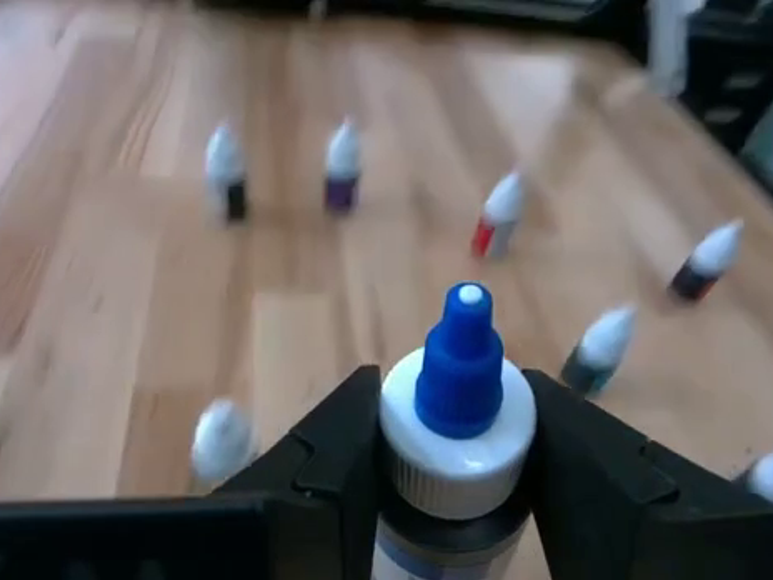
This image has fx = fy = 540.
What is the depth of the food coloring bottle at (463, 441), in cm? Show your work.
Real size ≈ 2.4 cm
Edge pixels: (385, 438), (528, 445)
Size in the image = √((528 − 385)² + (445 − 438)²) = 143 px
Distance = focal length × real size ÷ size in the image = 540 × 2.4 ÷ 143 = 9.1 cm
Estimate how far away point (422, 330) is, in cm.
25.0
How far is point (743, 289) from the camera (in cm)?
31.4
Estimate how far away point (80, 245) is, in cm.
24.9
